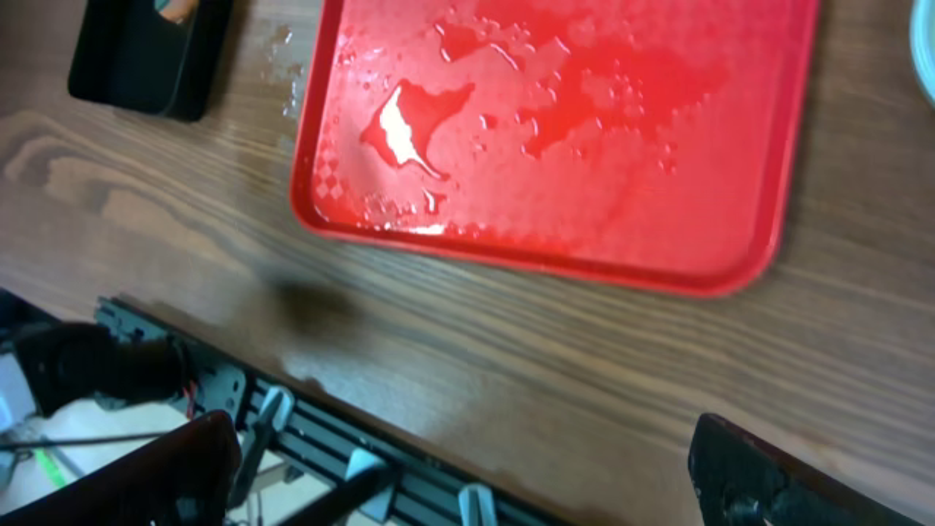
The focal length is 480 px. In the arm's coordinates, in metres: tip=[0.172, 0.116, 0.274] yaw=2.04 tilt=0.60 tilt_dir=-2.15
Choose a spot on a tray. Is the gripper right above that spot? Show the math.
Tray: pixel (544, 136)
Going straight down, the gripper lands at: (583, 336)
Offset right in the image ≈ -0.030 m
Offset up in the image ≈ 0.160 m
Image right, in the arm's axes = (cos(yaw), sin(yaw)) = (cos(2.04), sin(2.04)) = (-0.452, 0.892)
Image up, in the arm's axes = (-sin(yaw), cos(yaw)) = (-0.892, -0.452)
Move = offset right × image right + offset up × image up = -0.030 × (-0.452, 0.892) + 0.160 × (-0.892, -0.452) = (-0.129, -0.099) m
New position = tip + move = (0.172, 0.116) + (-0.129, -0.099) = (0.043, 0.017) m
Length of the move = √((-0.129)² + (-0.099)²) = 0.163 m
Lined up (within 0.02 m)? 0.163 ≥ 0.02, so no
